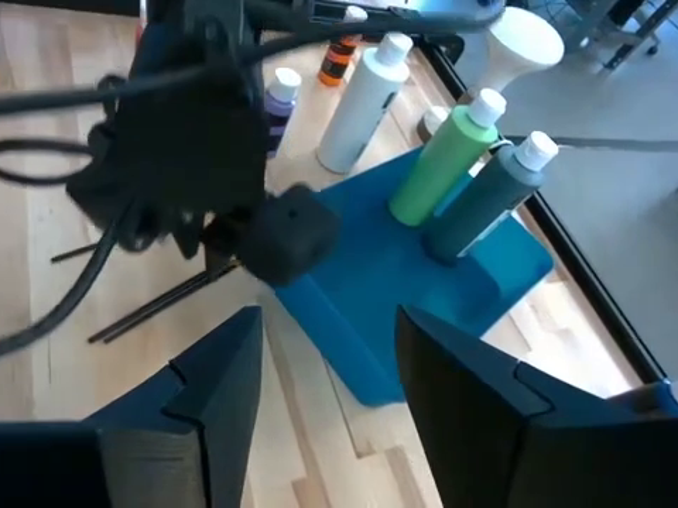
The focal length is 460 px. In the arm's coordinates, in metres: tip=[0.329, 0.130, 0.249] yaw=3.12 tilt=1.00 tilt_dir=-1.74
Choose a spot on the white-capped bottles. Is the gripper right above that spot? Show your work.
White-capped bottles: pixel (451, 153)
Spot straight below the gripper: (221, 488)
Error right in the picture ≈ 0.179 m
Error up in the picture ≈ 0.280 m
Picture right, in the arm's axes = (cos(yaw), sin(yaw)) = (cos(3.12), sin(3.12)) = (-1.000, 0.022)
Picture up, in the arm's axes = (-sin(yaw), cos(yaw)) = (-0.022, -1.000)
Move = error right * picture right + error up * picture up = 0.179 * (-1.000, 0.022) + 0.280 * (-0.022, -1.000) = (-0.185, -0.276) m
Target = tip + move = (0.329, 0.130) + (-0.185, -0.276) = (0.144, -0.146) m
Length of the move = sqrt((-0.185)^2 + (-0.276)^2) = 0.332 m
Lined up (within 0.02 m)? 0.332 >= 0.02, so no
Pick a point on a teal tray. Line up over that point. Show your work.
Teal tray: pixel (377, 308)
Spot straight below the gripper: (221, 488)
Error right in the picture ≈ 0.136 m
Error up in the picture ≈ 0.165 m
Picture right, in the arm's axes = (cos(yaw), sin(yaw)) = (cos(3.12), sin(3.12)) = (-1.000, 0.022)
Picture up, in the arm's axes = (-sin(yaw), cos(yaw)) = (-0.022, -1.000)
Move = error right * picture right + error up * picture up = 0.136 * (-1.000, 0.022) + 0.165 * (-0.022, -1.000) = (-0.140, -0.162) m
Target = tip + move = (0.329, 0.130) + (-0.140, -0.162) = (0.189, -0.032) m
Length of the move = sqrt((-0.140)^2 + (-0.162)^2) = 0.214 m
Lined up before the move (within 0.02 m)? 0.214 >= 0.02, so no
